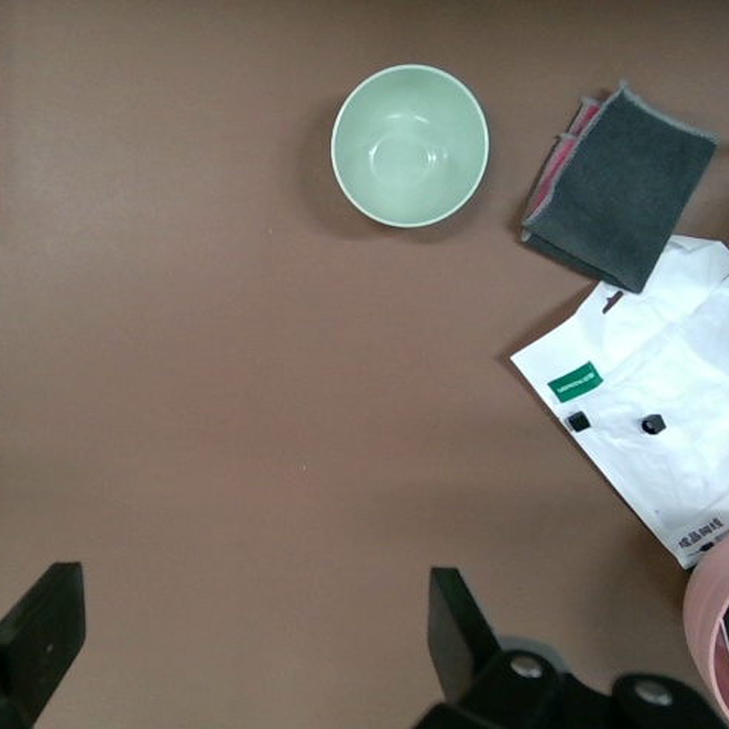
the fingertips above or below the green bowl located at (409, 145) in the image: below
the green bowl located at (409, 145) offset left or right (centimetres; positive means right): +10.5
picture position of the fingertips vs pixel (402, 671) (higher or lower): higher
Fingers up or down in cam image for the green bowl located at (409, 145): up
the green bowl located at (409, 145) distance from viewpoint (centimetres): 48.9
